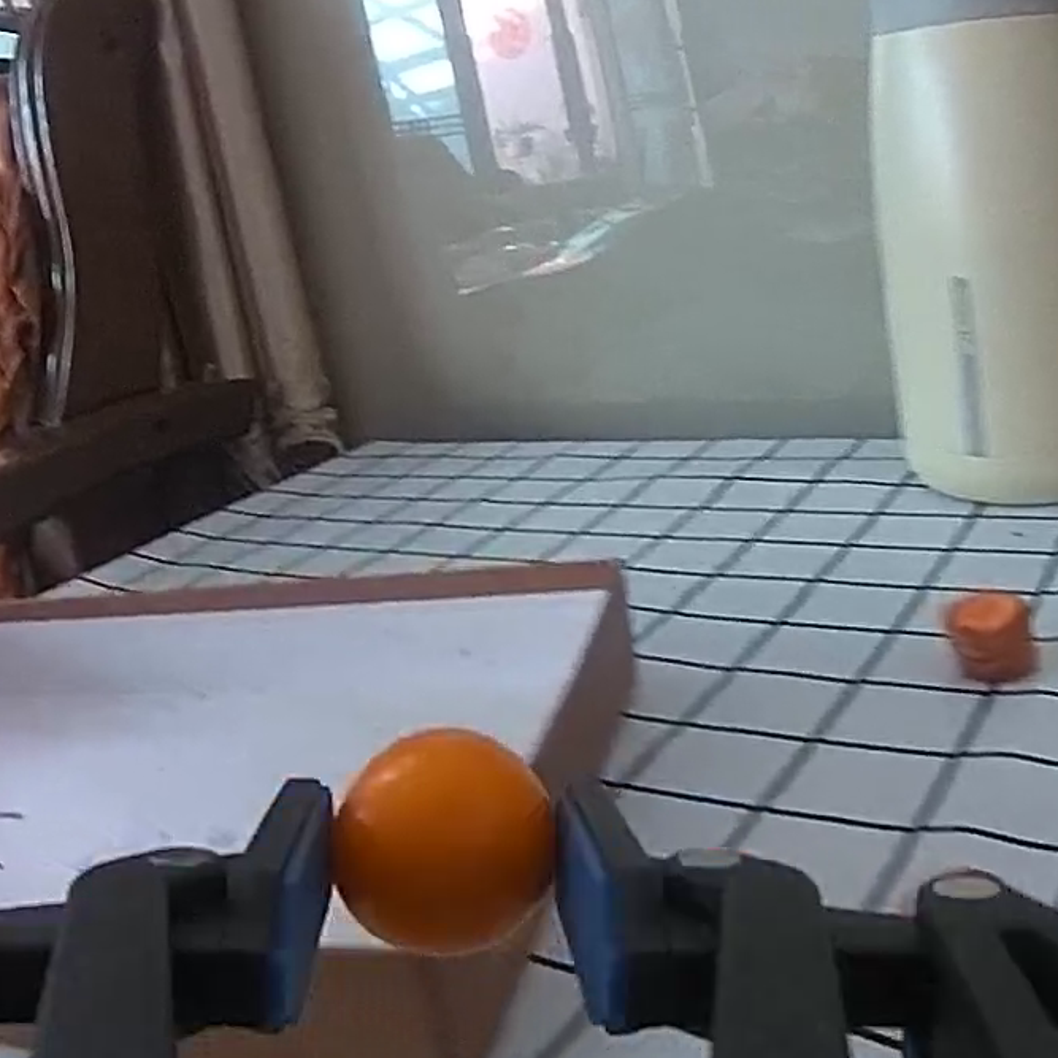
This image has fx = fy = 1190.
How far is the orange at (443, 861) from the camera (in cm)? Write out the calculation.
Actual span ≈ 2.5 cm
Edges: (443, 728), (443, 954)
Apparent span = 954 - 728 = 226 px
Depth = focal length * actual span / apparent span = 1190 * 2.5 / 226 = 13.2 cm
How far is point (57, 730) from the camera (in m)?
0.465
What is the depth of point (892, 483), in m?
0.552
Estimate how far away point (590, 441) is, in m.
0.741
